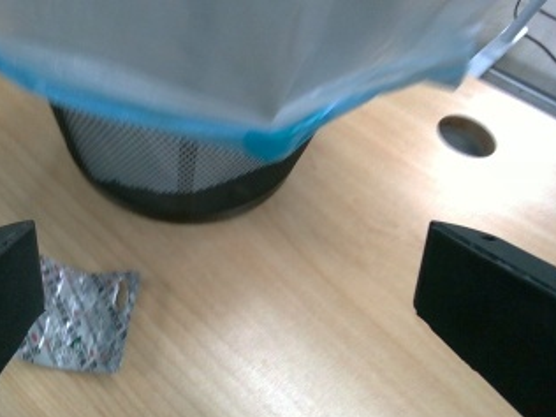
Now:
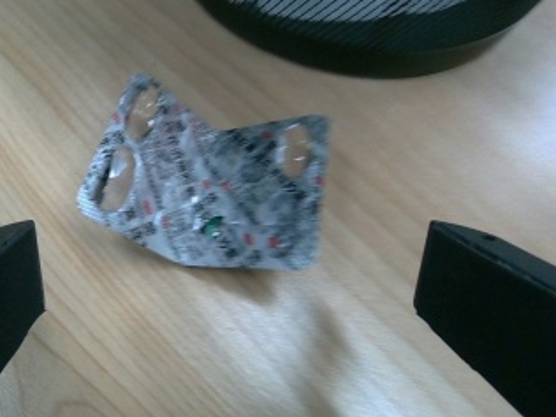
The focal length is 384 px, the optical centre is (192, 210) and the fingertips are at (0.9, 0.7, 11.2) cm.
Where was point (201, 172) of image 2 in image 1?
[74, 305]
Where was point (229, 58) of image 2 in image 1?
[100, 215]
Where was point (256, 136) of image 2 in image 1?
[104, 281]
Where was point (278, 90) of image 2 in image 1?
[130, 238]
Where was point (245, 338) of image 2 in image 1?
[95, 411]
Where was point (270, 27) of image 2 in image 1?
[121, 195]
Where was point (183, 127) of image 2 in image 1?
[61, 278]
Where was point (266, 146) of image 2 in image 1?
[109, 290]
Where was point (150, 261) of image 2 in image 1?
[39, 367]
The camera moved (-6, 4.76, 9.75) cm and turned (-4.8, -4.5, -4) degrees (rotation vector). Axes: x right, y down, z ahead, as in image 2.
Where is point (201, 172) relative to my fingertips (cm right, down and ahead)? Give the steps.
In image 1: (74, 305)
Lens distortion: small
Without the rotation = (74, 305) rotated by (4.8, 4.5, 4) degrees = (103, 263)
Disparity in x = 103 - 201 = -98 px
Pixels from centre = 103 - 192 = -89 px
Depth = (focal length · move right - pixels from centre · move ahead) / disparity = (384 · (-6) - (-89) · 9.75) / (-98) = (-2304 - (-867.75)) / (-98) = -1436.25 / (-98) = 14.7 cm
Right of the camera = (x - centre x) · depth / focal length = (201 - 192) · 14.7 / 384 = 0.3 cm
Down from the camera = (y - centre y) · depth / focal length = (172 - 210) · 14.7 / 384 = -1.5 cm
Offset = (right, down, depth) - fingertips = (0.3, -1.5, 14.7) - (0.9, 0.7, 11.2) = (-0.6, -2.2, 3.5) cm
Would the fingertips close on that exact spot? no
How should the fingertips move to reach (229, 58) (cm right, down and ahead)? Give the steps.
In image 1: (100, 215)
Lens distortion: small
Without the rotation = (100, 215) rotated by (4.8, 4.5, 4) degrees = (132, 178)
Disparity in y = 178 - 58 = 120 px
Pixels from centre = 178 - 210 = -32 px
Depth = (focal length · move down - pixels from centre · move ahead) / disparity = (384 · 4.76 - (-32) · 9.75) / 120 = (1827.84 - (-312)) / 120 = 2139.84 / 120 = 17.8 cm
Right of the camera = (x - centre x) · depth / focal length = (229 - 192) · 17.8 / 384 = 1.7 cm
Down from the camera = (y - centre y) · depth / focal length = (58 - 210) · 17.8 / 384 = -7.0 cm
Offset = (right, down, depth) - fingertips = (1.7, -7.0, 17.8) - (0.9, 0.7, 11.2) = (0.8, -7.7, 6.6) cm
Would the fingertips close on that exact spot? no
